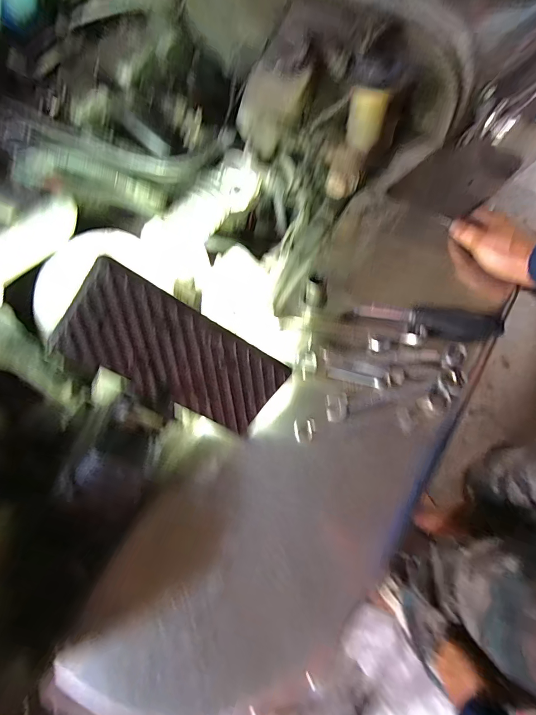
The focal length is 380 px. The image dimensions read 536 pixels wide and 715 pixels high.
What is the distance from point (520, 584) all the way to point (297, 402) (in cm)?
34.1

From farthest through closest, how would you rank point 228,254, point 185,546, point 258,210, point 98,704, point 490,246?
point 258,210
point 228,254
point 185,546
point 490,246
point 98,704

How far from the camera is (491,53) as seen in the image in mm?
612

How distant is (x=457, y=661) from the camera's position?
0.469 meters

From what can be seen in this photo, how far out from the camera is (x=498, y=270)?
0.478m

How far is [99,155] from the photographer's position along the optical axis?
567 millimetres

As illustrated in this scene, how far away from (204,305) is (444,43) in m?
0.474

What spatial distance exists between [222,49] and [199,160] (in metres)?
0.365

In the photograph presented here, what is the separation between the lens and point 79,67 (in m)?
0.655

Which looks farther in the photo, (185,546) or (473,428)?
(473,428)

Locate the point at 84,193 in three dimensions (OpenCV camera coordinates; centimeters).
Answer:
(-29.0, -25.8, 60.4)

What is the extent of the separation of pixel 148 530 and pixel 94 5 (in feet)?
2.876

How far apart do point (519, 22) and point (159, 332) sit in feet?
2.330

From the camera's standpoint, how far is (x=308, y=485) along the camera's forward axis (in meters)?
0.431

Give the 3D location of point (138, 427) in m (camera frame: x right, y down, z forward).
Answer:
(-0.127, 0.068, 0.376)

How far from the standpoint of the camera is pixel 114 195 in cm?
61.0

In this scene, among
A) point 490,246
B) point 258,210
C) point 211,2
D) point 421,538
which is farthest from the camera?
point 421,538

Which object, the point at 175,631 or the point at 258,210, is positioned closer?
the point at 175,631

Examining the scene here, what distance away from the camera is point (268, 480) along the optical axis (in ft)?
1.414

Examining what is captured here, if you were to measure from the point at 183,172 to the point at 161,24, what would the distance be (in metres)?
0.330

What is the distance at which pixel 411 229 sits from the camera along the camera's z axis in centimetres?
55.2

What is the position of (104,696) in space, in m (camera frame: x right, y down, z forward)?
(-0.158, 0.326, 0.369)

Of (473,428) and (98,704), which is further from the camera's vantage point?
(473,428)
